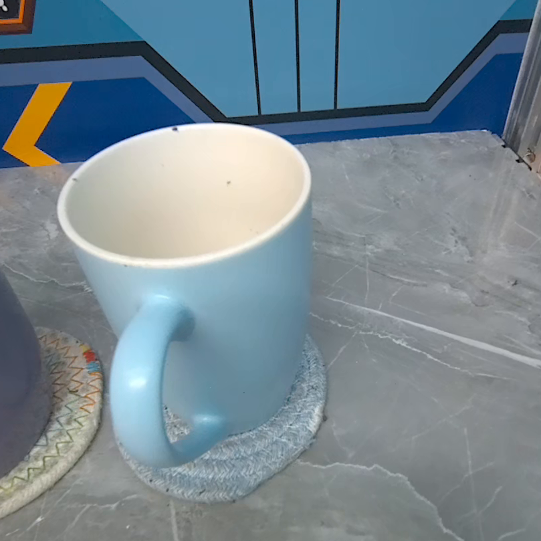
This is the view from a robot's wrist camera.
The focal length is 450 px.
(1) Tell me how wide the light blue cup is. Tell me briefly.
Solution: Around 6.9 cm, I'd say.
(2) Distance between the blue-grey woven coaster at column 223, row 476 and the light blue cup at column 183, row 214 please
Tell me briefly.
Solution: That's roughly 10.6 cm.
